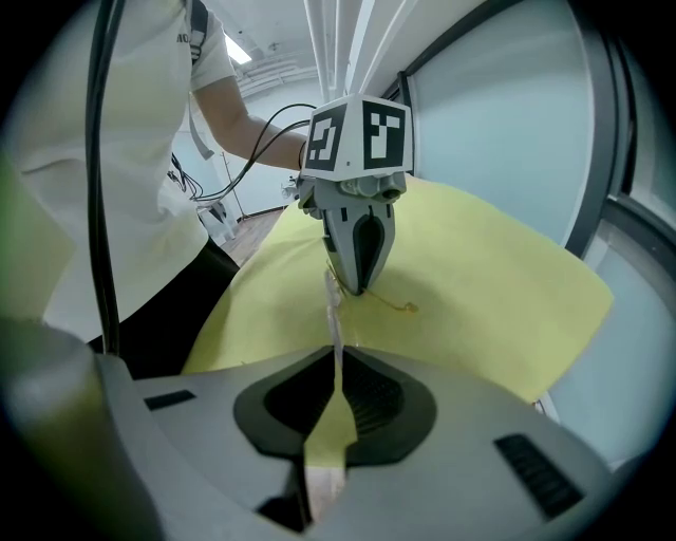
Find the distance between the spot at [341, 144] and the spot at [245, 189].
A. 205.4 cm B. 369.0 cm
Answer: B. 369.0 cm
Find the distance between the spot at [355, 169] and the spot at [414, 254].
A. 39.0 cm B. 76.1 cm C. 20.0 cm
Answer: C. 20.0 cm
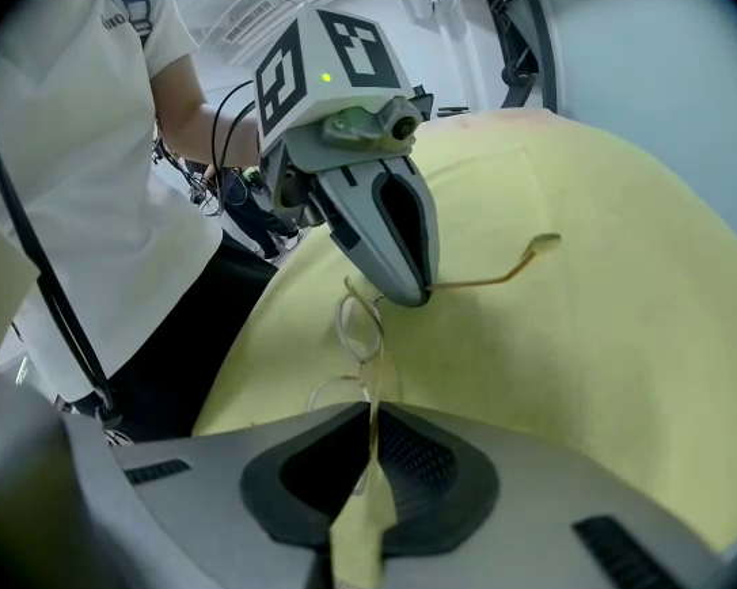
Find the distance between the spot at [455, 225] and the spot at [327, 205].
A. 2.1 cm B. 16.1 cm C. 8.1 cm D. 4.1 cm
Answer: B. 16.1 cm
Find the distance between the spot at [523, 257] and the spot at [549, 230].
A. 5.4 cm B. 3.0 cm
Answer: A. 5.4 cm
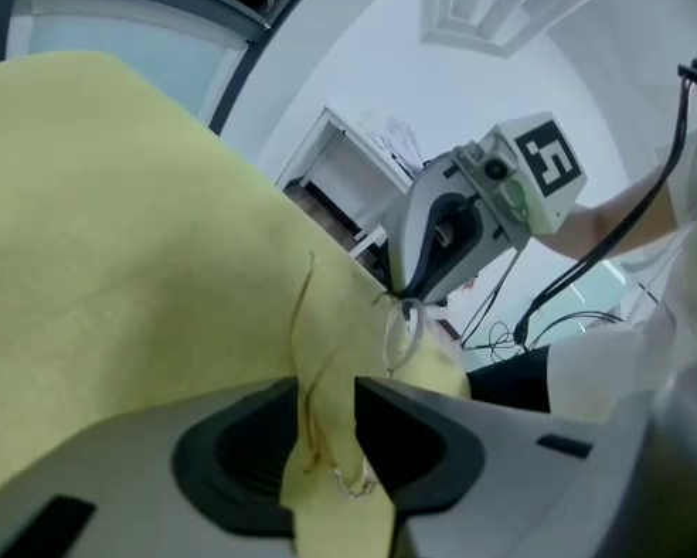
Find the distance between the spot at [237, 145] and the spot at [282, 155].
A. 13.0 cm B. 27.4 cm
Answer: B. 27.4 cm
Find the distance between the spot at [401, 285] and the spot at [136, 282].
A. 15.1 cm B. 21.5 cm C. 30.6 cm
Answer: A. 15.1 cm
